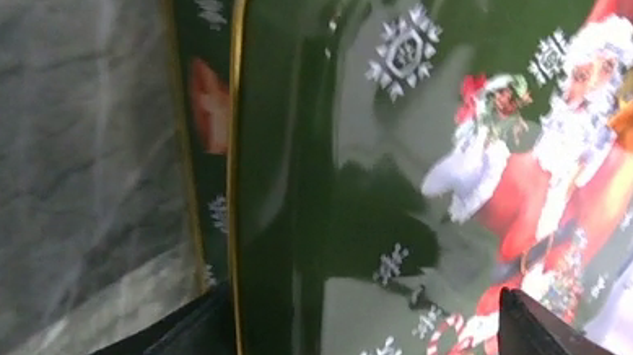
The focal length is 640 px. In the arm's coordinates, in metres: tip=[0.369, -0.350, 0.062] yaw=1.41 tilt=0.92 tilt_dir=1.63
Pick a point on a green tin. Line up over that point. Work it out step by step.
Green tin: pixel (443, 43)
Spot straight below the gripper: (371, 298)
Offset right in the image: about 0.005 m
Offset up in the image: about 0.066 m
Image right, in the arm's axes = (cos(yaw), sin(yaw)) = (cos(1.41), sin(1.41)) = (0.160, 0.987)
Image up, in the arm's axes = (-sin(yaw), cos(yaw)) = (-0.987, 0.160)
Move = offset right * image right + offset up * image up = 0.005 * (0.160, 0.987) + 0.066 * (-0.987, 0.160) = (-0.064, 0.015) m
Target = tip + move = (0.369, -0.350) + (-0.064, 0.015) = (0.305, -0.335) m
Length of the move = sqrt((-0.064)^2 + 0.015^2) = 0.066 m
Already lined up (within 0.02 m)? 0.066 >= 0.02, so no
